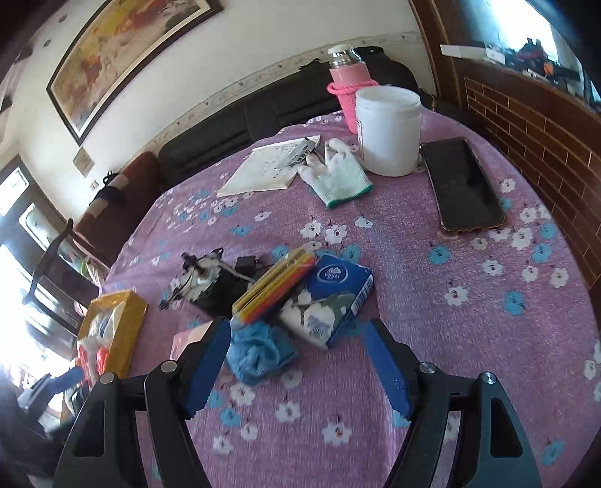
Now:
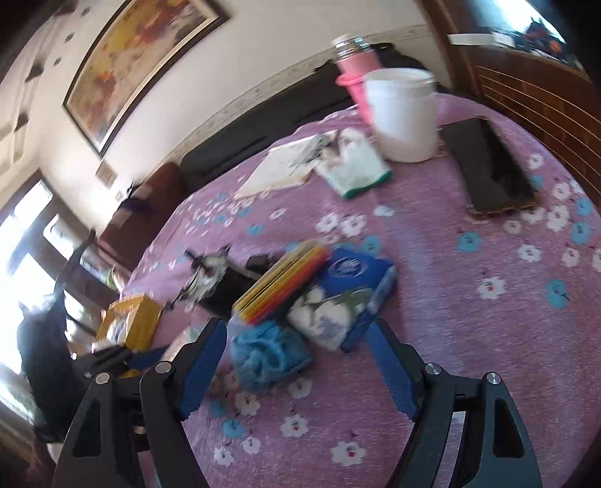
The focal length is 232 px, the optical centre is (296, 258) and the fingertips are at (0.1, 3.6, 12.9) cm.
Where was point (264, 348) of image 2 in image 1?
[259, 345]
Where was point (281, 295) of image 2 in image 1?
[275, 297]
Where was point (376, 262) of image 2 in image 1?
[358, 270]
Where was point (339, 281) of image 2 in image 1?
[325, 286]
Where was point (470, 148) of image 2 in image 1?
[448, 169]
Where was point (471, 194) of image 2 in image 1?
[444, 212]
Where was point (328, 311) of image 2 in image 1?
[315, 312]
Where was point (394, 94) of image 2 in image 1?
[382, 114]
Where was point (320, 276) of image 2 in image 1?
[308, 280]
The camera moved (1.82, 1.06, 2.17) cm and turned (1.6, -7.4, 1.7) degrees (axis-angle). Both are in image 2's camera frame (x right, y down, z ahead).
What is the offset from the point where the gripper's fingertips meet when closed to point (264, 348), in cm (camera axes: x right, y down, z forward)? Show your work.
Match in image 1: (259, 345)
Lens distortion: small
Without the rotation = (259, 345) rotated by (-1.6, 7.4, -1.7) degrees = (292, 352)
Disparity in x = 292 - 264 = 28 px
Pixels from centre = 292 - 296 = -4 px
Depth = (focal length * move right - pixels from centre * move ahead) / disparity = (232 * 1.82 - (-4) * 2.17) / 28 = (422.24 - (-8.68)) / 28 = 430.92 / 28 = 15.4 cm
Right of the camera ~ -2.3 cm
Down from the camera ~ 6.4 cm
From the fingertips = (right, down, depth) - fingertips = (-2.3, 6.4, 15.4) - (0.1, 3.6, 12.9) = (-2.4, 2.8, 2.5) cm
Would the fingertips close on that exact spot? no
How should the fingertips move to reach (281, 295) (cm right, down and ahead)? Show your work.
Match in image 1: (275, 297)
Lens distortion: small
Without the rotation = (275, 297) rotated by (-1.6, 7.4, -1.7) degrees = (306, 304)
Disparity in x = 306 - 281 = 25 px
Pixels from centre = 306 - 296 = 10 px
Depth = (focal length * move right - pixels from centre * move ahead) / disparity = (232 * 1.82 - 10 * 2.17) / 25 = (422.24 - 21.7) / 25 = 400.54 / 25 = 16.0 cm
Right of the camera = (x - centre x) * depth / focal length = (281 - 296) * 16.0 / 232 = -1.0 cm
Down from the camera = (y - centre y) * depth / focal length = (295 - 258) * 16.0 / 232 = 2.6 cm
From the fingertips = (right, down, depth) - fingertips = (-1.0, 2.6, 16.0) - (0.1, 3.6, 12.9) = (-1.1, -1.0, 3.1) cm
Would the fingertips close on that exact spot? no
